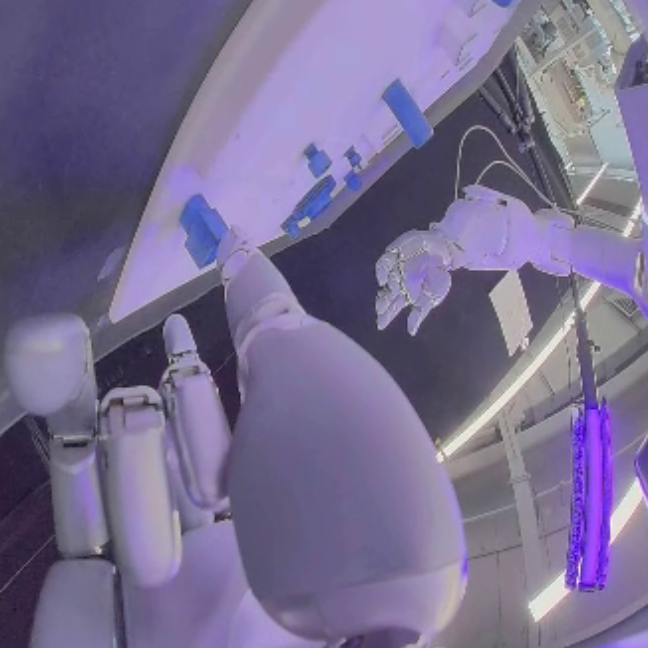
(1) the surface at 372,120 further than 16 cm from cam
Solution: Yes
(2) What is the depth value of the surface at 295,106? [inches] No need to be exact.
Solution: 4 in
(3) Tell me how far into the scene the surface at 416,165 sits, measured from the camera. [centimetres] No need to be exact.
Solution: 88 cm
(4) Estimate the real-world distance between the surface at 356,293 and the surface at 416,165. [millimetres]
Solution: 466 mm
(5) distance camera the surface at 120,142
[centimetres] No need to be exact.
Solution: 6 cm
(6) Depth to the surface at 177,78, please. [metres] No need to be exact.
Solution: 0.06 m
